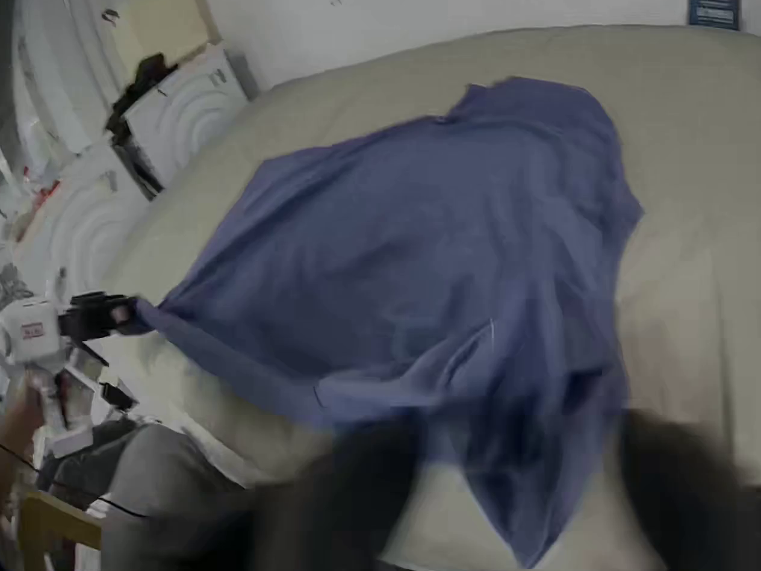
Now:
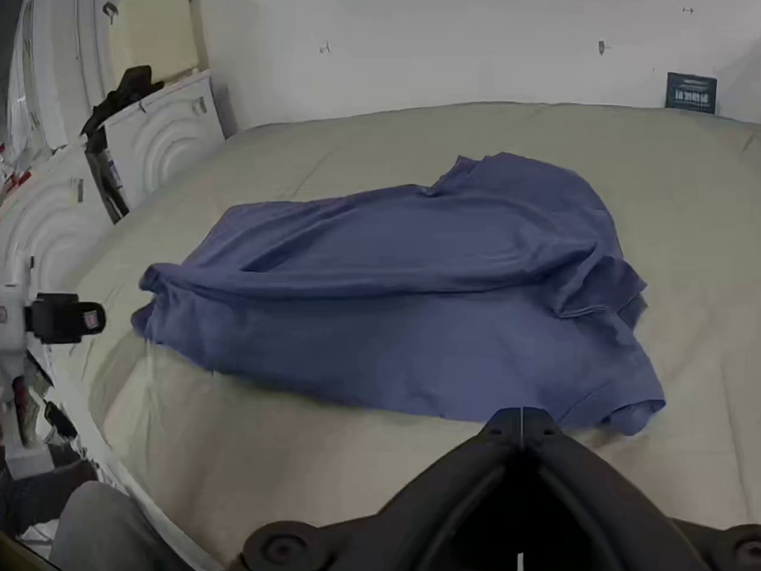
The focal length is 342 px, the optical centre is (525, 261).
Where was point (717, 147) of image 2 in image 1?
[737, 64]
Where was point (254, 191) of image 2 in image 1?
[282, 146]
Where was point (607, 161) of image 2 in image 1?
[619, 80]
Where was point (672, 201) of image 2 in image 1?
[683, 117]
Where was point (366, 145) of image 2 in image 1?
[385, 86]
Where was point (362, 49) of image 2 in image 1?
out of view
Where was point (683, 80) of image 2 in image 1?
out of view
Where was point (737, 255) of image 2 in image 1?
[745, 169]
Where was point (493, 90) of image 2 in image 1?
[509, 19]
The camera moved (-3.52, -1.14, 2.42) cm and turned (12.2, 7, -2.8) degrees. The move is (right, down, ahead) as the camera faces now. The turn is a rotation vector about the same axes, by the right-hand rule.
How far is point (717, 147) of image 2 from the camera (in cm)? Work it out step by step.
Match in image 1: (737, 64)
Lens distortion: too large to triangulate
Depth ≈ 63.8 cm
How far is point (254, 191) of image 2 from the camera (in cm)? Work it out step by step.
Match in image 1: (282, 146)
Lens distortion: too large to triangulate
Depth ≈ 53.8 cm
